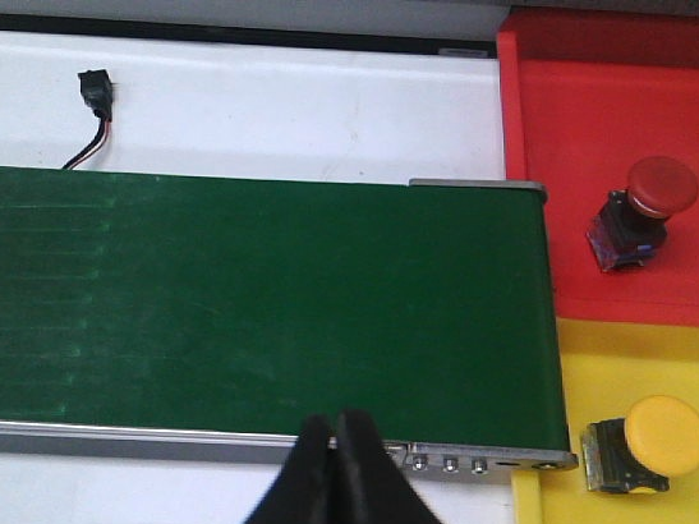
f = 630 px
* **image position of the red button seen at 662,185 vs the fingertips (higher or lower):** higher
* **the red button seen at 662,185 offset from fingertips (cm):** right 18.0; up 0.2; forward 25.7
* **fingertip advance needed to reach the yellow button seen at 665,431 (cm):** 15.7
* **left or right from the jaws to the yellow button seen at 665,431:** right
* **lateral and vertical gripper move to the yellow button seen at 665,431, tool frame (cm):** right 15.0; down 9.3
